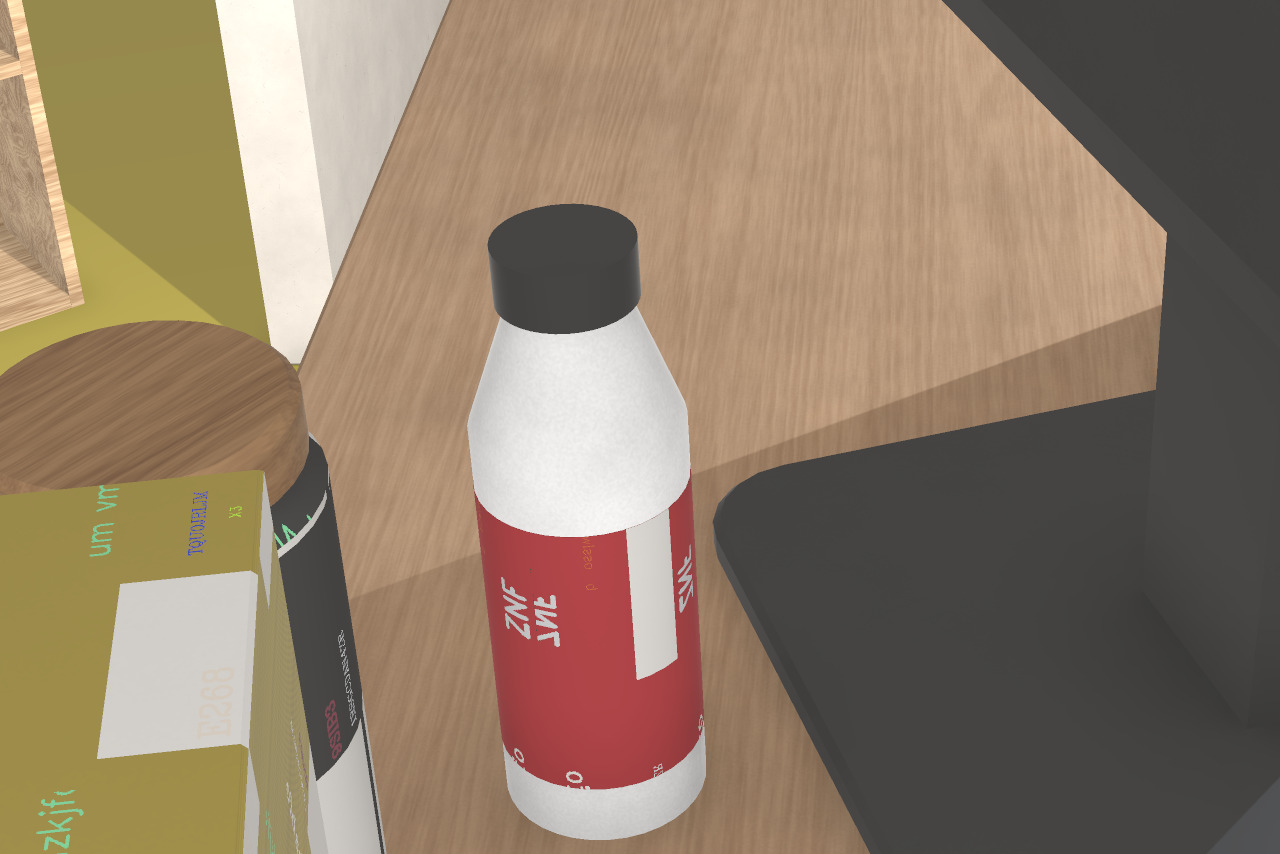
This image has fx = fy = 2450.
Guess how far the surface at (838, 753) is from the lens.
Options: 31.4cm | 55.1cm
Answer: 55.1cm
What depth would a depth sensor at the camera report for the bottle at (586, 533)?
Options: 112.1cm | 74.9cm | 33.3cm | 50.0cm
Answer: 50.0cm
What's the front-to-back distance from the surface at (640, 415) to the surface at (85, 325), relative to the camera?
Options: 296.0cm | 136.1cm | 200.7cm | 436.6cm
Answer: 200.7cm
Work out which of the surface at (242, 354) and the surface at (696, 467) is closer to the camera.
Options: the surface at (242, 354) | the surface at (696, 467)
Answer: the surface at (242, 354)
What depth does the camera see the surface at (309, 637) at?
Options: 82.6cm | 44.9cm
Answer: 44.9cm
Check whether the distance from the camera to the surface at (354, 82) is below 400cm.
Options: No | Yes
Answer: Yes
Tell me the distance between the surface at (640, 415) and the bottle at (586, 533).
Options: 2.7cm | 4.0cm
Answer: 2.7cm
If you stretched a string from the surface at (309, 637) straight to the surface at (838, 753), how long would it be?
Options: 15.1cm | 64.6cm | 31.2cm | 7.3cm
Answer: 15.1cm
